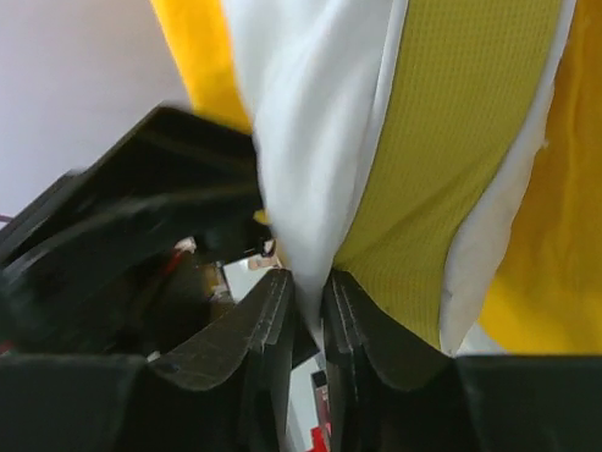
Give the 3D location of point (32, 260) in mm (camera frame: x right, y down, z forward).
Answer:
(-72, 9, 129)

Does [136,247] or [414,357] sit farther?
[136,247]

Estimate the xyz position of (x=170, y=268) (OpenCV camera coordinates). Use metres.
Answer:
(-0.059, 0.019, 0.219)

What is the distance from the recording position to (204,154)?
180 mm

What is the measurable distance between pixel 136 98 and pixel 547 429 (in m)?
0.76

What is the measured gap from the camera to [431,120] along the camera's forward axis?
0.11 m

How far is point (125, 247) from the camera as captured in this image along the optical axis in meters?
0.15

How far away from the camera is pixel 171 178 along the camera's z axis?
0.571 feet

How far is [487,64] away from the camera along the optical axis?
0.354 ft

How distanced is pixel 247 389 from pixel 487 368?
1.51 inches

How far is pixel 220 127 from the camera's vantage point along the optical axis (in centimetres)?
19.1

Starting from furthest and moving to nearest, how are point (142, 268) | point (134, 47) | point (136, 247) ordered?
point (134, 47)
point (142, 268)
point (136, 247)

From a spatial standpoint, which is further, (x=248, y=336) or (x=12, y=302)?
(x=12, y=302)

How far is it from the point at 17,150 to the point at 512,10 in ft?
2.52

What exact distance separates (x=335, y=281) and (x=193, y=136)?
0.10 meters

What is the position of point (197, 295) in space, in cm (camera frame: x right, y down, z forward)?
(-5.3, 3.5, 24.6)

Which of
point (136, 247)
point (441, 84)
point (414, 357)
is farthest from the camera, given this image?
point (136, 247)

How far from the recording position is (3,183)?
733 millimetres

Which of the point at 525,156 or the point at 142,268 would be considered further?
the point at 142,268

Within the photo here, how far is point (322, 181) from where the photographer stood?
115 mm

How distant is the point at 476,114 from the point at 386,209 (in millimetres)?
32

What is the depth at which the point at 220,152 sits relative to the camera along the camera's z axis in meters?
0.18

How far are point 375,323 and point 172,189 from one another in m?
0.10
